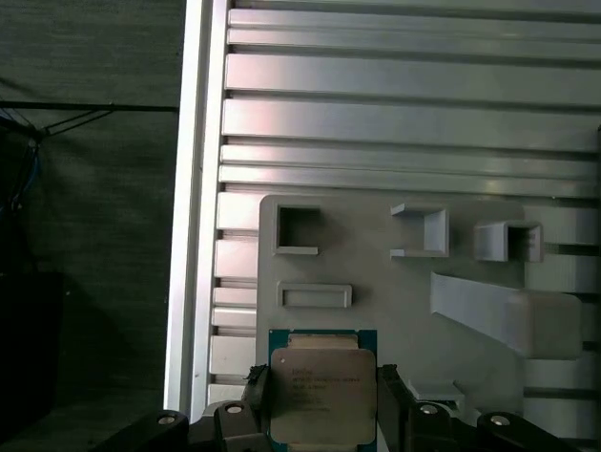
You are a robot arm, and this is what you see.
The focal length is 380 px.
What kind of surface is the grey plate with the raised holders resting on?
a slotted metal surface

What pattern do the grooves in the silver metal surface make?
parallel stripes

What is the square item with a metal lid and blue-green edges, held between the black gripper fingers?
a computer processor (CPU)

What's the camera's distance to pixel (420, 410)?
4.3 inches

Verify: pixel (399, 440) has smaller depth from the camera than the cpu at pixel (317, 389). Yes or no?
Yes

